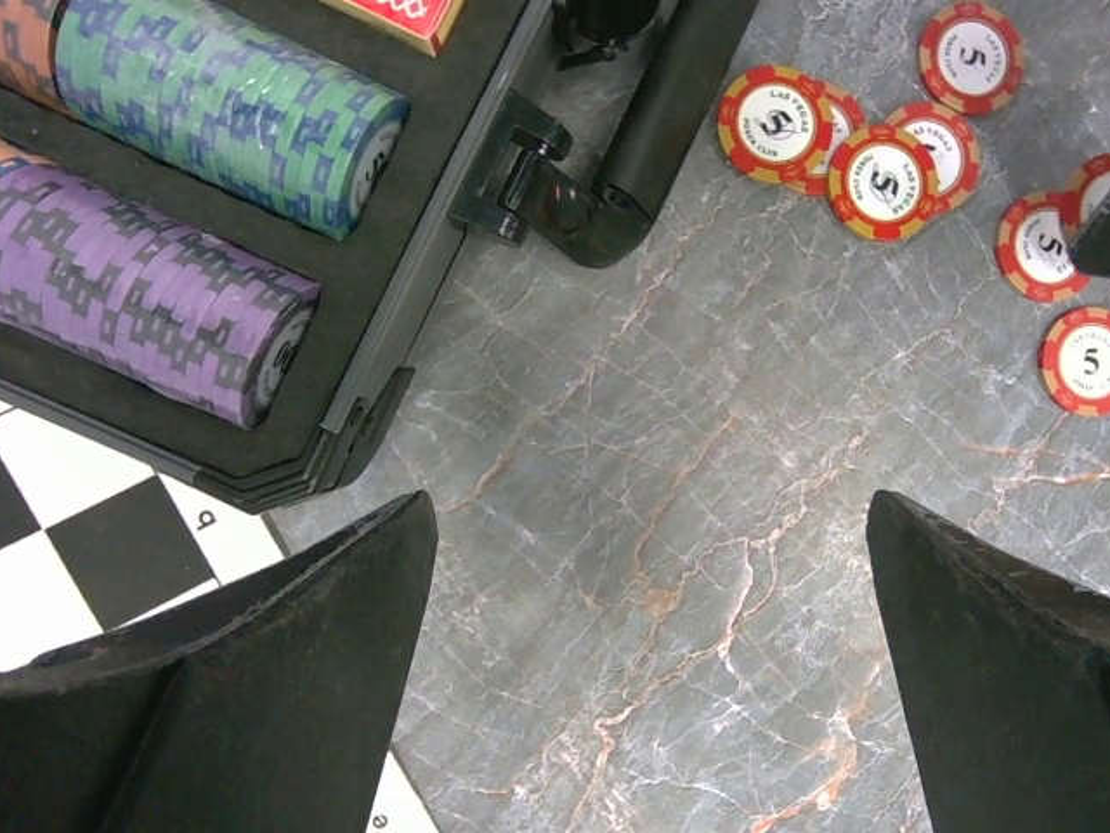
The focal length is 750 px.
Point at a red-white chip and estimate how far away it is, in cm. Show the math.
Location: (1034, 259)
Edges: (1024, 197), (1051, 300)
Size in pixels = sqrt((1051 - 1024)**2 + (300 - 197)**2) = 106 px
True size ~ 3.8 cm
Depth = focal length * true size / size in pixels = 750 * 3.8 / 106 = 26.9 cm
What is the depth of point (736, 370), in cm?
25.8
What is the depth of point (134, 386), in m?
0.18
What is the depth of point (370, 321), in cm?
18.6
